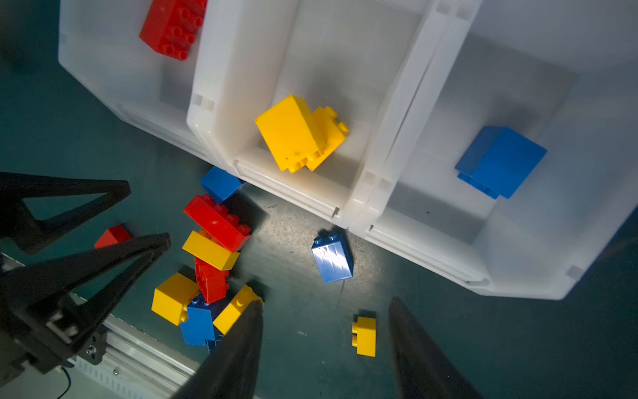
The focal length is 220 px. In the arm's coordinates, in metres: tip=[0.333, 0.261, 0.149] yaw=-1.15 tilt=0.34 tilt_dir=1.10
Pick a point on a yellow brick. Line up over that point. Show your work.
Yellow brick: at (364, 327)
Spot straight below the gripper: (342, 226)
Error right in the image ~ 0.022 m
Error up in the image ~ -0.115 m
Image right, in the arm's axes = (cos(yaw), sin(yaw)) = (cos(-1.15), sin(-1.15)) = (0.408, -0.913)
Image up, in the arm's axes = (-sin(yaw), cos(yaw)) = (0.913, 0.408)
Move = error right * image right + error up * image up = 0.022 * (0.408, -0.913) + (-0.115) * (0.913, 0.408) = (-0.096, -0.067) m
Target = tip + move = (0.333, 0.261) + (-0.096, -0.067) = (0.237, 0.194) m
Distance to move = sqrt((-0.096)**2 + (-0.067)**2) = 0.117 m
Lined up before the move (within 0.02 m)? 0.117 >= 0.02, so no
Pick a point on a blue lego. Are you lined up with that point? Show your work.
Blue lego: at (501, 157)
Spot straight below the gripper: (342, 226)
Error right in the image ~ 0.111 m
Error up in the image ~ 0.055 m
Image right, in the arm's axes = (cos(yaw), sin(yaw)) = (cos(-1.15), sin(-1.15)) = (0.408, -0.913)
Image up, in the arm's axes = (-sin(yaw), cos(yaw)) = (0.913, 0.408)
Move = error right * image right + error up * image up = 0.111 * (0.408, -0.913) + 0.055 * (0.913, 0.408) = (0.096, -0.079) m
Target = tip + move = (0.333, 0.261) + (0.096, -0.079) = (0.429, 0.182) m
Distance to move = sqrt(0.096**2 + (-0.079)**2) = 0.124 m
Lined up (within 0.02 m)? 0.124 >= 0.02, so no
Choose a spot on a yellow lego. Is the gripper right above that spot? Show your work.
Yellow lego: at (178, 290)
Spot straight below the gripper: (342, 226)
Error right in the image ~ -0.198 m
Error up in the image ~ -0.100 m
Image right, in the arm's axes = (cos(yaw), sin(yaw)) = (cos(-1.15), sin(-1.15)) = (0.408, -0.913)
Image up, in the arm's axes = (-sin(yaw), cos(yaw)) = (0.913, 0.408)
Move = error right * image right + error up * image up = -0.198 * (0.408, -0.913) + (-0.100) * (0.913, 0.408) = (-0.172, 0.140) m
Target = tip + move = (0.333, 0.261) + (-0.172, 0.140) = (0.161, 0.401) m
Distance to move = sqrt((-0.172)**2 + 0.140**2) = 0.222 m
Lined up (within 0.02 m)? 0.222 >= 0.02, so no
